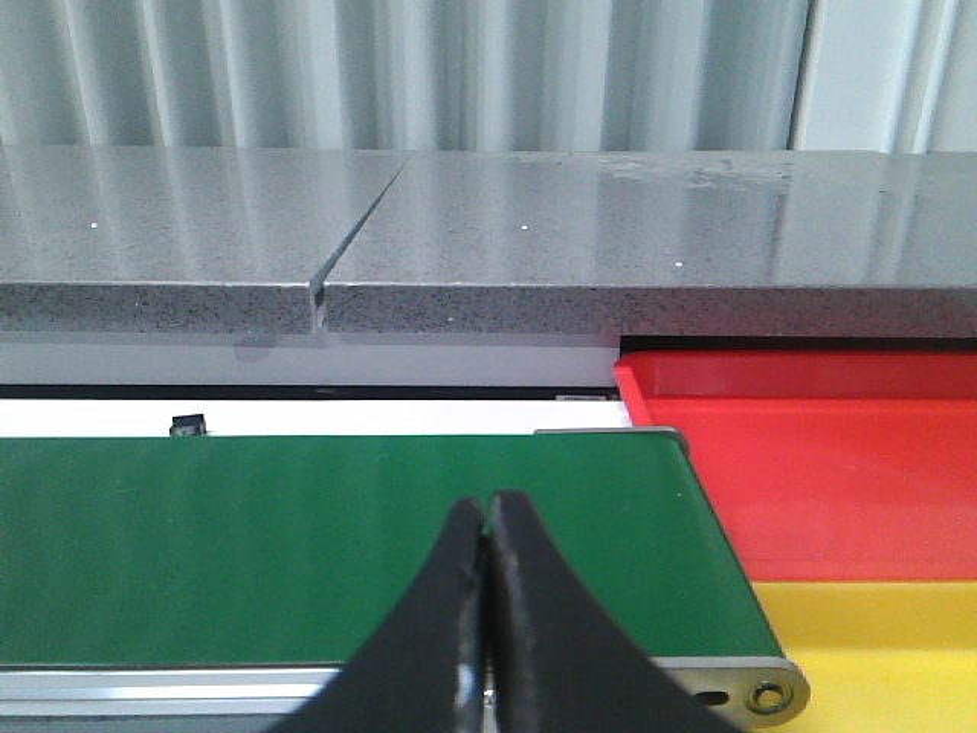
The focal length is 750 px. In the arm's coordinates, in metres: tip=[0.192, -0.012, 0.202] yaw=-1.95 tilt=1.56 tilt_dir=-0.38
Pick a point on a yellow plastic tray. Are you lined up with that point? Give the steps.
Yellow plastic tray: at (883, 649)
Where the gripper would land if lowered straight down: below the picture
Error right in the picture ≈ 0.173 m
Error up in the picture ≈ 0.171 m
Picture right, in the arm's axes = (cos(yaw), sin(yaw)) = (cos(-1.95), sin(-1.95)) = (-0.370, -0.929)
Picture up, in the arm's axes = (-sin(yaw), cos(yaw)) = (0.929, -0.370)
Move = error right × picture right + error up × picture up = 0.173 × (-0.370, -0.929) + 0.171 × (0.929, -0.370) = (0.095, -0.224) m
Goal = tip + move = (0.192, -0.012) + (0.095, -0.224) = (0.287, -0.236) m
Length of the move = √(0.095² + (-0.224)²) = 0.243 m
Lined up (within 0.02 m)? 0.243 ≥ 0.02, so no
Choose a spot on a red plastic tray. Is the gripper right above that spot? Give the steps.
Red plastic tray: at (835, 457)
Where the gripper would land if lowered straight down: below the picture
Error right in the picture ≈ 0.223 m
Error up in the picture ≈ 0.338 m
Picture right, in the arm's axes = (cos(yaw), sin(yaw)) = (cos(-1.95), sin(-1.95)) = (-0.370, -0.929)
Picture up, in the arm's axes = (-sin(yaw), cos(yaw)) = (0.929, -0.370)
Move = error right × picture right + error up × picture up = 0.223 × (-0.370, -0.929) + 0.338 × (0.929, -0.370) = (0.231, -0.332) m
Goal = tip + move = (0.192, -0.012) + (0.231, -0.332) = (0.423, -0.344) m
Length of the move = √(0.231² + (-0.332)²) = 0.404 m
Lined up (within 0.02 m)? 0.404 ≥ 0.02, so no
